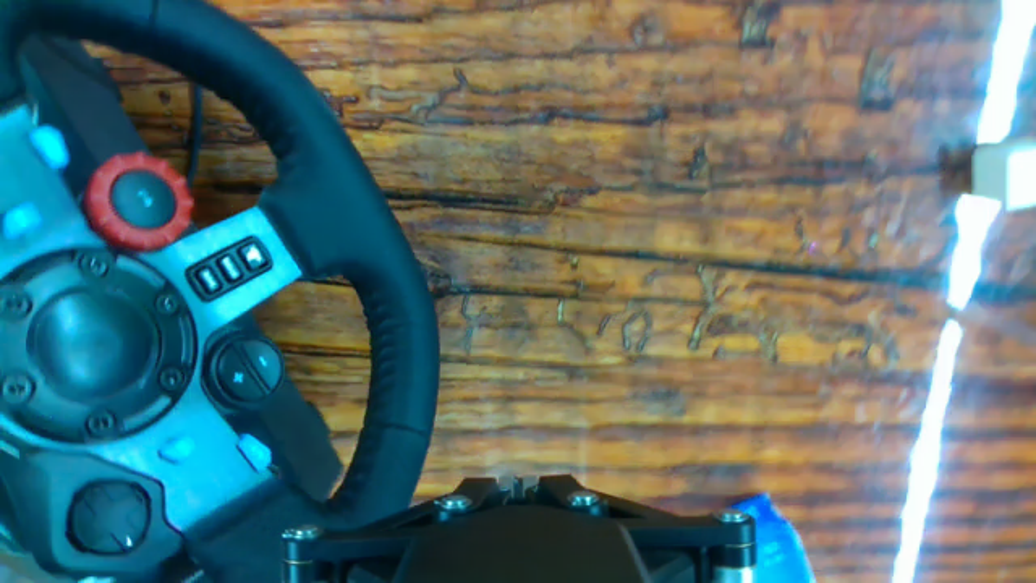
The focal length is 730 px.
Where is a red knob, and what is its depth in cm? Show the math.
Pixel: (138, 203)
Edge pixels: (123, 247), (155, 158)
Size in the image = √((155 - 123)² + (247 - 158)²) = 95 px
True size ≈ 3.5 cm
Distance from the camera = focal length · true size / size in the image = 730 · 3.5 / 95 = 26.9 cm
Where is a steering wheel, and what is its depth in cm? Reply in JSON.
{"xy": [138, 378], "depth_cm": 26.6}
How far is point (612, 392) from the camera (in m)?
0.458
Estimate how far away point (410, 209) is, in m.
0.417
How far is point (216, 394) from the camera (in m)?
0.285
